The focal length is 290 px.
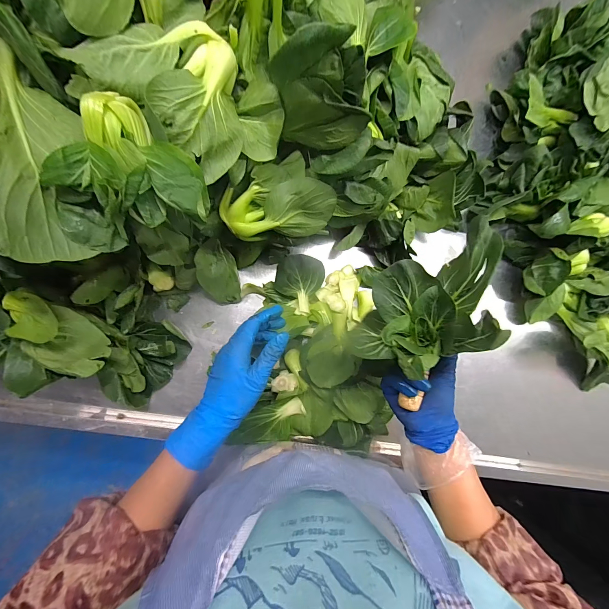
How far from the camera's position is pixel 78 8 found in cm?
23.3

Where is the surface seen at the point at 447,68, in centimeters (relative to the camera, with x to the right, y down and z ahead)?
(25.3, -41.7, 51.7)

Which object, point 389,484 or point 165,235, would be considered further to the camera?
point 165,235

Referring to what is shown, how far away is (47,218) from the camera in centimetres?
26.1

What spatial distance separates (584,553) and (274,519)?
117.5cm

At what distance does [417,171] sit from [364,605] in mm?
486

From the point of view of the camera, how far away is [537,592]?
0.275m

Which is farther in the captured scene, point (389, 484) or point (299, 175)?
point (299, 175)

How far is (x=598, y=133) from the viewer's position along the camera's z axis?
419mm

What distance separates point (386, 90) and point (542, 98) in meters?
0.308

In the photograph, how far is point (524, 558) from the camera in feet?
0.972

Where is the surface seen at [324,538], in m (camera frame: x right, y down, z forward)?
(0.014, 0.170, 0.212)

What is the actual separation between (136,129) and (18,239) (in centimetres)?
13.5

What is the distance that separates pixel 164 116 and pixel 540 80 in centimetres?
56.3

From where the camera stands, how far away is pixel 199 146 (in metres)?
0.287

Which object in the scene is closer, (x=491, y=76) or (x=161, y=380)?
(x=161, y=380)

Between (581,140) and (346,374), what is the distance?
480 millimetres

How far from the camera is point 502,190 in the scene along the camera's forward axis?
0.489 metres

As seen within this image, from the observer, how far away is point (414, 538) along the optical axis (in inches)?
8.68

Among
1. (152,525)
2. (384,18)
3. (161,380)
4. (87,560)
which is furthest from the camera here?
(161,380)

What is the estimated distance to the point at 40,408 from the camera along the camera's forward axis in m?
0.415

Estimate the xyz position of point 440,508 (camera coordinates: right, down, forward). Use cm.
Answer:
(15.4, 23.0, 33.1)

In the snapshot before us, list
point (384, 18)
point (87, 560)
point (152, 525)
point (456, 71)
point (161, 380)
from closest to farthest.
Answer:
point (87, 560) → point (152, 525) → point (384, 18) → point (161, 380) → point (456, 71)
